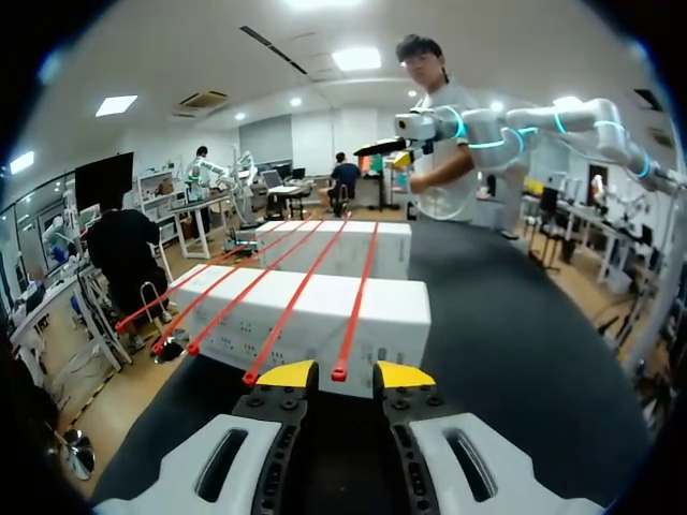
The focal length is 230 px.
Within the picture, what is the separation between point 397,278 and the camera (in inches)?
15.09

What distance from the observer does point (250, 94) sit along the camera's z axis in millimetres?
3005

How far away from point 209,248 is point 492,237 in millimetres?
3558

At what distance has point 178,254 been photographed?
2945 millimetres

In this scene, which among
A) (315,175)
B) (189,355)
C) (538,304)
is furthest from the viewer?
(315,175)

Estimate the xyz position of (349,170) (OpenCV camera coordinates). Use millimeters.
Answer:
(15, -1739, 3900)

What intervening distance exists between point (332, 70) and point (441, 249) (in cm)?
367.7

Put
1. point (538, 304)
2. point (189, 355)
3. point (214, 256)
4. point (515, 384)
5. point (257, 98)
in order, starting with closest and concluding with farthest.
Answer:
point (515, 384) < point (189, 355) < point (538, 304) < point (214, 256) < point (257, 98)

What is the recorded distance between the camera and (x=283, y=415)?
0.216 ft

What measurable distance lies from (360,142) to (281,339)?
518.2 cm

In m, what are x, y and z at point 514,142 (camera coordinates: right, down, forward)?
(0.496, -0.368, 0.468)

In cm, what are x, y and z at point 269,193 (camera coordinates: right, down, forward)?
(-85.8, -78.3, 229.6)

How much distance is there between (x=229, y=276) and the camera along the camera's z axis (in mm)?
227

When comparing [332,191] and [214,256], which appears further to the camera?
[332,191]

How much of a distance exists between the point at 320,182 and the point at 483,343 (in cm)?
513.7

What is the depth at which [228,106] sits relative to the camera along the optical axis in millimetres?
3256

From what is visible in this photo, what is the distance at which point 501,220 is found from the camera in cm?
207.5

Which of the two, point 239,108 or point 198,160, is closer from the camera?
point 198,160

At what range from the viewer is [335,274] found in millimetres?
402

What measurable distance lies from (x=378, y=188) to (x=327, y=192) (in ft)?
3.663

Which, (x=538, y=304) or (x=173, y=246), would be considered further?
(x=173, y=246)

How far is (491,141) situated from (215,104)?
4701 mm

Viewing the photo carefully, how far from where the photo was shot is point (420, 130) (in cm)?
45.2
